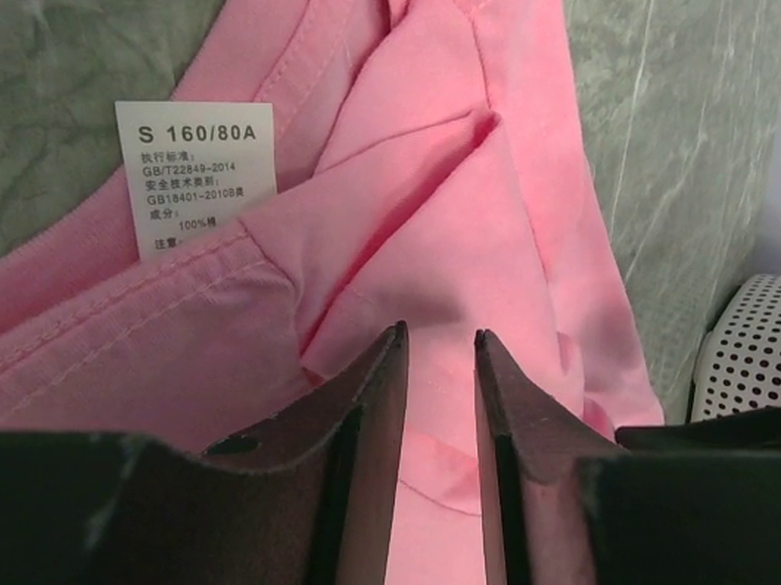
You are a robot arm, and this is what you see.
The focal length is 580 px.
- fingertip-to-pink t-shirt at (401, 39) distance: 3in
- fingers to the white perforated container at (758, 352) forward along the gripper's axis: 7in
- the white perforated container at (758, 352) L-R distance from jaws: Right by 10in
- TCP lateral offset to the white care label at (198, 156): Left by 2in
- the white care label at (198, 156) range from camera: 4in
